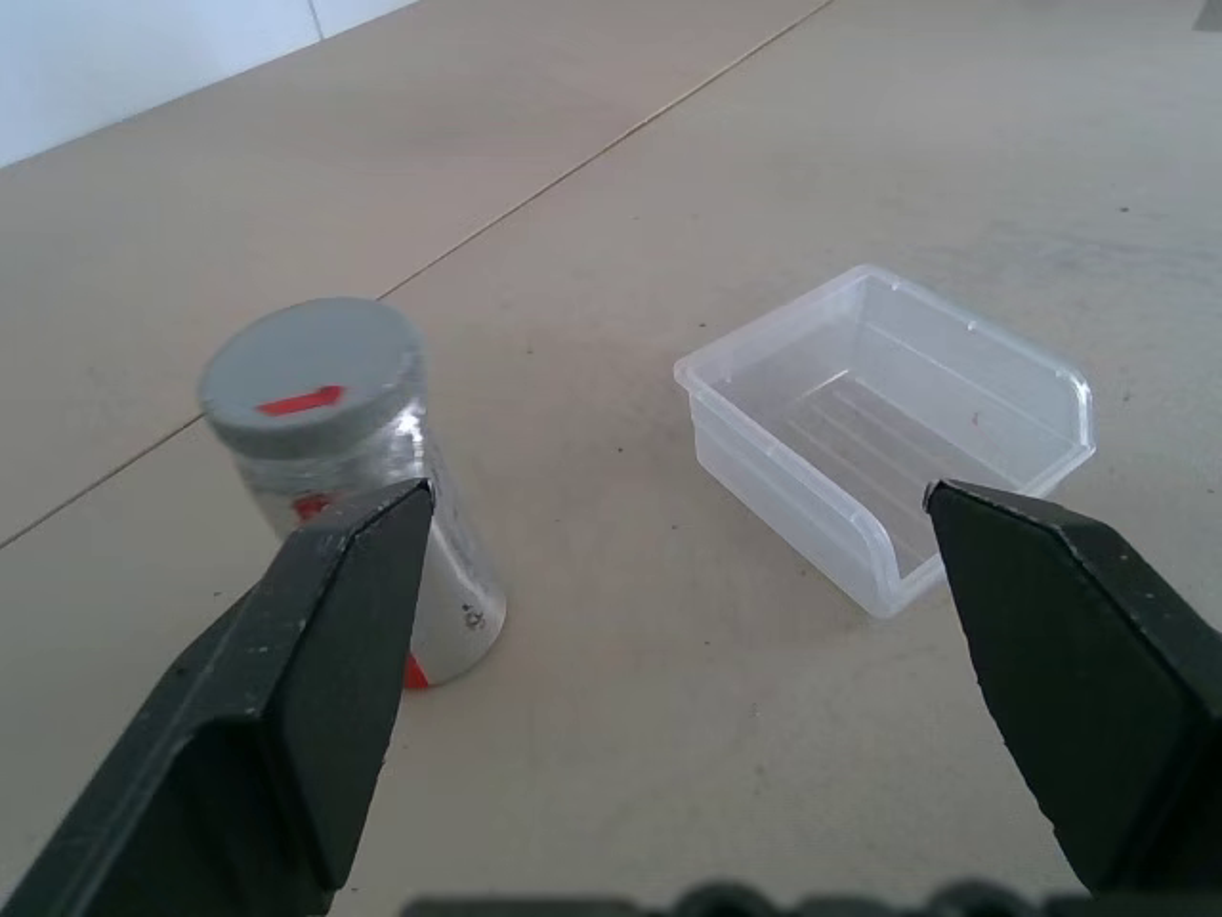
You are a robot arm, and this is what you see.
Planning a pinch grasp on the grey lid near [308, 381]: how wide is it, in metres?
I'd say 0.047 m.
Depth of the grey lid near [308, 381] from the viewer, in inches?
The camera is 6.3 in from the grey lid near [308, 381].
